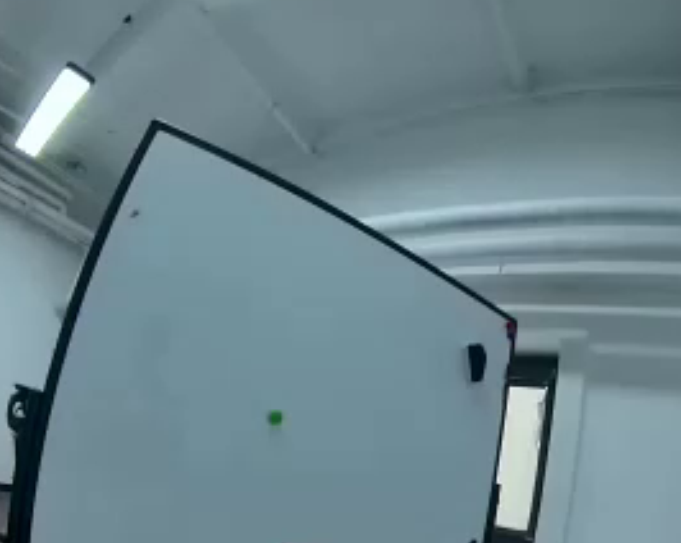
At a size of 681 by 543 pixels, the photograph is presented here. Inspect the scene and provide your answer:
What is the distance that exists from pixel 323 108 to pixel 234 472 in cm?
242.9

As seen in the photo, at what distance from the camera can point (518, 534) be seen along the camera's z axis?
4.046 ft

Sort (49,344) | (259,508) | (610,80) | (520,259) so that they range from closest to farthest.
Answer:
(259,508) → (520,259) → (610,80) → (49,344)

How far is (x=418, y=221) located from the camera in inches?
56.76

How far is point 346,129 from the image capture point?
269.6 centimetres

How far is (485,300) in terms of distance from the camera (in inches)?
47.93

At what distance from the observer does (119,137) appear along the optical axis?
126.13 inches

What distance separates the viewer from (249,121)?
2.863 meters

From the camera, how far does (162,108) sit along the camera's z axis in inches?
114.16

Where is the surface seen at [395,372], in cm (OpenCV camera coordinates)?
(13.9, 25.3, 95.1)

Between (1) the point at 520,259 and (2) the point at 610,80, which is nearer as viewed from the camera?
(1) the point at 520,259

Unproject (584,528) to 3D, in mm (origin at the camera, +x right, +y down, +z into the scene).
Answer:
(909, 897, 1028)

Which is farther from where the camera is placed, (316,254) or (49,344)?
(49,344)

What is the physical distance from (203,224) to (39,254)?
13.412ft

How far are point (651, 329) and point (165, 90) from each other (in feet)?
10.655

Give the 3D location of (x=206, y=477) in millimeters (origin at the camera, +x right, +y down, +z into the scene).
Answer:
(-268, 376, 647)

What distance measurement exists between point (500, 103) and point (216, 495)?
2.320 meters

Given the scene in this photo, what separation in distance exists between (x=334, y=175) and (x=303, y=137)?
383 mm

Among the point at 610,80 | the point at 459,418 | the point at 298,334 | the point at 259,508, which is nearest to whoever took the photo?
the point at 259,508

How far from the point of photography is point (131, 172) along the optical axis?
0.757 m

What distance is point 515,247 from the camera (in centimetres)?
137.9

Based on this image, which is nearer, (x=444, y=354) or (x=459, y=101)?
(x=444, y=354)

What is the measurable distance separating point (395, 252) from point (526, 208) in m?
0.514
